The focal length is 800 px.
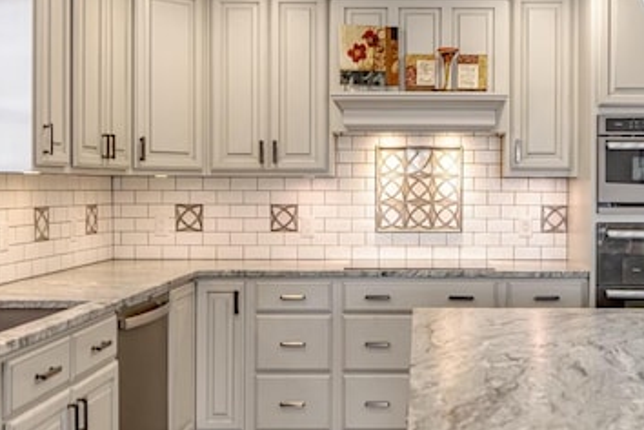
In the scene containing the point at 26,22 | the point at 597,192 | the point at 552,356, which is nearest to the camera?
the point at 552,356

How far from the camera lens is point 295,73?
4.32 metres

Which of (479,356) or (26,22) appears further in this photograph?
(26,22)

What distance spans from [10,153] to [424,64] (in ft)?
6.72

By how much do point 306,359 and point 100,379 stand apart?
4.45 feet

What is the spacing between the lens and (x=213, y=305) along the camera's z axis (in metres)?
4.10

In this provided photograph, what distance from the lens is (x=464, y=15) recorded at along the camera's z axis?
4.15 meters

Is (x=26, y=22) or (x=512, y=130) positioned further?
(x=512, y=130)

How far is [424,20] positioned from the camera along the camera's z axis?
4.18 m

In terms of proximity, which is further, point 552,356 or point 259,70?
point 259,70

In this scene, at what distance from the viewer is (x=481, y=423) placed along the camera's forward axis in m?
1.33

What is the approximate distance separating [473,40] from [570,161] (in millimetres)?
819

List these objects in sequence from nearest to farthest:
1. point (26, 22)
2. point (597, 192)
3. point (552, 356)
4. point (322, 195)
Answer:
1. point (552, 356)
2. point (26, 22)
3. point (597, 192)
4. point (322, 195)

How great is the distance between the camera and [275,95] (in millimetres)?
4334

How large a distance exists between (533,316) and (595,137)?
1686 mm

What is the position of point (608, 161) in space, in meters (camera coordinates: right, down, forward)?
(1.43, -0.27, 3.85)

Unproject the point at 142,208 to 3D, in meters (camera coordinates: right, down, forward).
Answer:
(-1.01, -0.04, 4.69)

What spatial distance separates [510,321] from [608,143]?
6.03 ft

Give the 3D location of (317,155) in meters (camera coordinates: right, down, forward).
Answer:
(-0.02, -0.32, 4.32)

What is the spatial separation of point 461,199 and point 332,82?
1.00m

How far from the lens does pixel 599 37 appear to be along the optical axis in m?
3.82

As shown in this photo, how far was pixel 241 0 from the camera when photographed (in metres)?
4.36

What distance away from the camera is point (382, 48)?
4.18 m
